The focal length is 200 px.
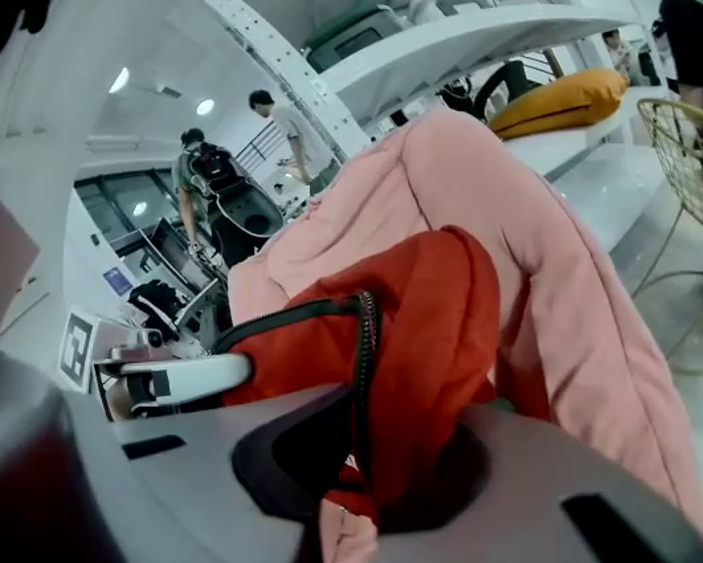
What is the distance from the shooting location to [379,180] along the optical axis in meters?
0.308

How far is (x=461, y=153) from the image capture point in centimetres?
22.9

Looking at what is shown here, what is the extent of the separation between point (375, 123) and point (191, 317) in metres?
2.579

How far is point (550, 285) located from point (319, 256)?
0.355 m

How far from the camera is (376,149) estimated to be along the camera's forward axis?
0.309m

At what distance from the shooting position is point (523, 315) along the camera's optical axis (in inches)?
8.04

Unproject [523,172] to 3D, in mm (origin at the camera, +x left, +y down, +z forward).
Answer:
(-202, -132, 173)

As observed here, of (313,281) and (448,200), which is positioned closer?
(448,200)

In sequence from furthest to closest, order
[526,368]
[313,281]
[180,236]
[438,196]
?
[180,236] → [313,281] → [438,196] → [526,368]

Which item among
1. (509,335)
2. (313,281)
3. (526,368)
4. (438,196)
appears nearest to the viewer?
(526,368)

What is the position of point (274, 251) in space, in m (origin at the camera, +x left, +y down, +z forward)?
(0.173, -0.069, 0.435)

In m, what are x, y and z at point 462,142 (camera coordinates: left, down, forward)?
(-0.154, -0.199, 0.226)

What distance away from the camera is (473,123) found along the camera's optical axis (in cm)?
21.8

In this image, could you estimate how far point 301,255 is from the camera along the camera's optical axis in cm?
39.2

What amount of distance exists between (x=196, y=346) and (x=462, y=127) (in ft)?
10.229

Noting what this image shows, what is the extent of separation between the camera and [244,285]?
1.524ft

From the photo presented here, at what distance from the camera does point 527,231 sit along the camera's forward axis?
0.174m

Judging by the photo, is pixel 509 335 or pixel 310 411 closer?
pixel 310 411

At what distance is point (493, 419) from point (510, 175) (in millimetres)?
260

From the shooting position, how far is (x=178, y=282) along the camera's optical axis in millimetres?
3159

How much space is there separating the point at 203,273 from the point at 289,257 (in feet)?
12.998

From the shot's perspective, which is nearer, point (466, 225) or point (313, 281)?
point (466, 225)

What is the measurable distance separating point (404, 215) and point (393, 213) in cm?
1.9
